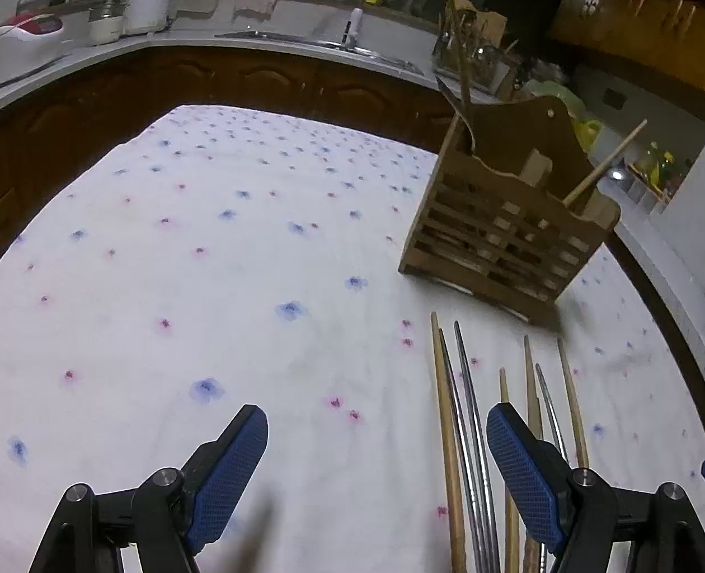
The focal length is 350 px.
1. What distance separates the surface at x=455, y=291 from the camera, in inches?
around 11.3 in
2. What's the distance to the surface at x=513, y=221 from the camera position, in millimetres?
around 234 mm
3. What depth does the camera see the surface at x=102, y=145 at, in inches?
around 36.4 in
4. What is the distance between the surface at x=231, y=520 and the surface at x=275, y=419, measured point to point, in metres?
around 0.060 m
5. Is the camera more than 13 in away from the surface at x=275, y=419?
no
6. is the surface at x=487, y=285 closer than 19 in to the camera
yes
